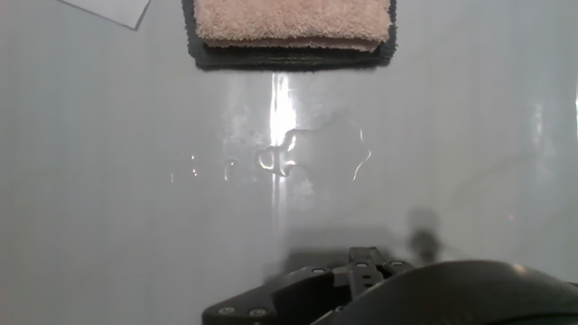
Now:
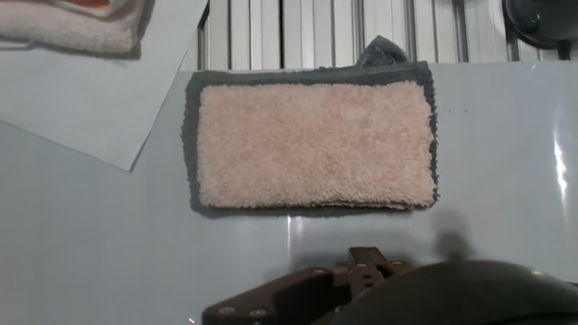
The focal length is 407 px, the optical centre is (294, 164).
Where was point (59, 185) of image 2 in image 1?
[73, 41]
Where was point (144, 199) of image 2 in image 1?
[147, 54]
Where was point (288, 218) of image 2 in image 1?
[272, 73]
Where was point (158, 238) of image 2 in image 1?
[160, 87]
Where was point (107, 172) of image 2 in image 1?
[115, 30]
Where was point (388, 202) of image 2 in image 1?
[352, 38]
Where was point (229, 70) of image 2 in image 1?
out of view
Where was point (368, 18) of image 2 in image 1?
out of view
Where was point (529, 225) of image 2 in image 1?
[474, 79]
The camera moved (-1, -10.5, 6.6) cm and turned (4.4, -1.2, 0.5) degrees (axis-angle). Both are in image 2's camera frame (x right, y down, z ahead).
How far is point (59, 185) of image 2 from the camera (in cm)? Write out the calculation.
Match in image 1: (73, 41)
Lens distortion: small
Corrected for the turn = (73, 41) rotated by (-4.4, 1.2, -0.5) degrees = (87, 77)
Parallax in y = 77 - 185 = -108 px
Pixels from centre = 77 - 164 = -87 px
Depth = (focal length · move down - pixels from centre · move ahead) / parallax = (407 · (-10.5) - (-87) · 6.6) / (-108) = (-4273.5 - (-574.2)) / (-108) = -3699.3 / (-108) = 34.3 cm
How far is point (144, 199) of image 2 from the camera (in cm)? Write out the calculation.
Match in image 1: (147, 54)
Lens distortion: small
Corrected for the turn = (147, 54) rotated by (-4.4, 1.2, -0.5) degrees = (158, 89)
Parallax in y = 89 - 199 = -110 px
Pixels from centre = 89 - 164 = -75 px
Depth = (focal length · move down - pixels from centre · move ahead) / parallax = (407 · (-10.5) - (-75) · 6.6) / (-110) = (-4273.5 - (-495)) / (-110) = -3778.5 / (-110) = 34.4 cm
